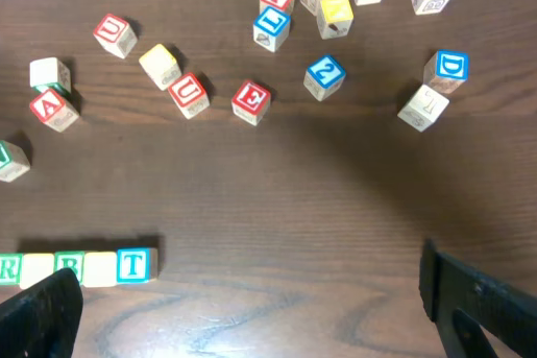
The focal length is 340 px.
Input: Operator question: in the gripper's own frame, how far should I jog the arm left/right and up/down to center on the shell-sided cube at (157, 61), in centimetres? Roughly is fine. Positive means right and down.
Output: [-9, -3]
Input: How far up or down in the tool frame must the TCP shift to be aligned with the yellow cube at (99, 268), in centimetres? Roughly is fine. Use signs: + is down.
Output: 14
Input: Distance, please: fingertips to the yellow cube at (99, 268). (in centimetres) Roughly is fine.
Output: 26
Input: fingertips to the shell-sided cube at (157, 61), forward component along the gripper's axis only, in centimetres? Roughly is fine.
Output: 30
